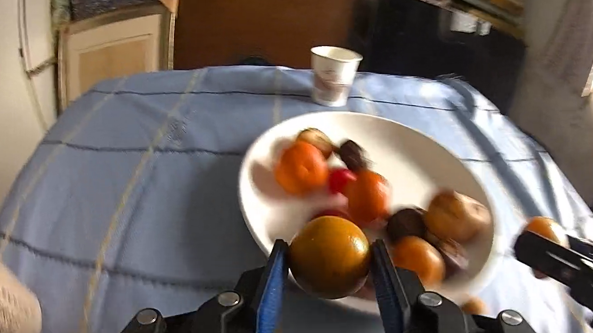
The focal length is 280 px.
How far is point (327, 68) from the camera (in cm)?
38.4
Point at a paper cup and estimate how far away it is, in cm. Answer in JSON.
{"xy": [333, 65], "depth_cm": 37.9}
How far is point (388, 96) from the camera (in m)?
0.500
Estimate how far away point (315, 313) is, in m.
0.186
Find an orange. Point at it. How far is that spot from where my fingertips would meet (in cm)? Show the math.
Where the fingertips would meet: pixel (328, 252), depth ≈ 13.1 cm
Orange: pixel (301, 170), depth ≈ 23.7 cm
Ahead = object depth − fingertip depth = 23.7 − 13.1 = 10.6 cm
Right of the fingertips ≈ -2.3 cm
Down from the fingertips ≈ -4.3 cm
Total distance = √(ahead² + right² + down²) = √(10.6² + (-2.3)² + (-4.3)²) = 11.7 cm
